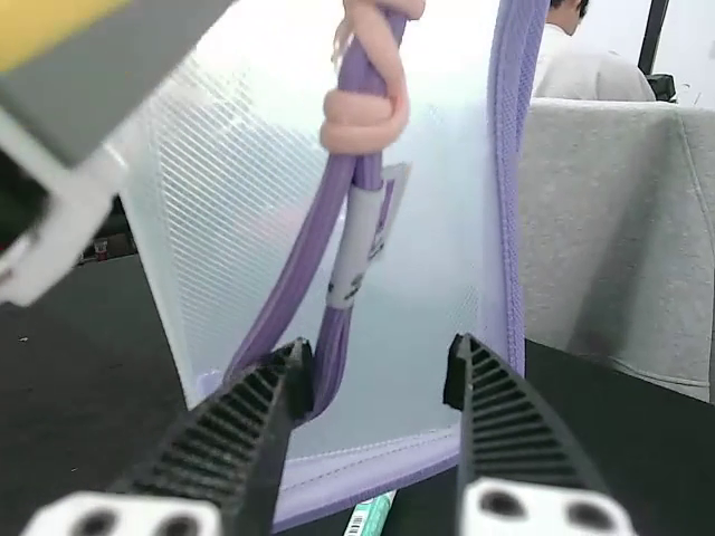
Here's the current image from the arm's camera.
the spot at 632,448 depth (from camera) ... 37.9 cm
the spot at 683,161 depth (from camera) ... 55.5 cm
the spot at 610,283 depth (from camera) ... 62.1 cm
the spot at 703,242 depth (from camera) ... 56.3 cm
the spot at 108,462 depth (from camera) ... 36.1 cm
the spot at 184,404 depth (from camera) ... 42.1 cm
